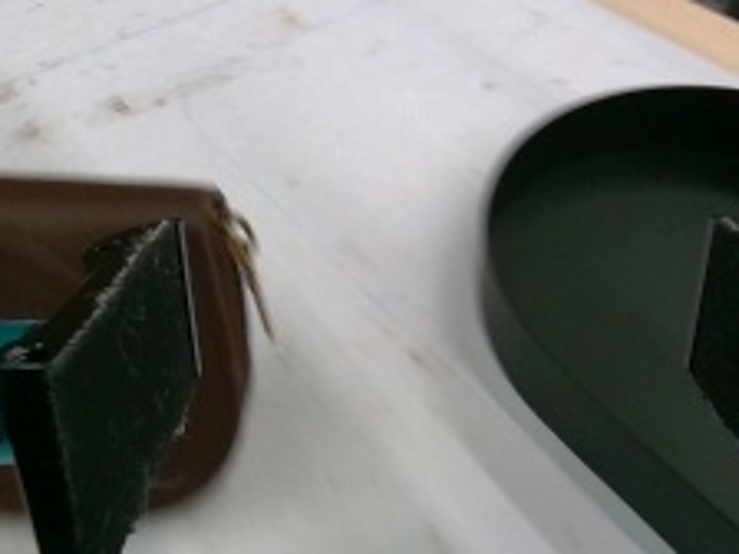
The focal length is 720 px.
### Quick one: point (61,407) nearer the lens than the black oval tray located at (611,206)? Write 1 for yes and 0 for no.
1

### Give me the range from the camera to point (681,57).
32.6 cm

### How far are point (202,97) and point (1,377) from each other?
26.7 cm

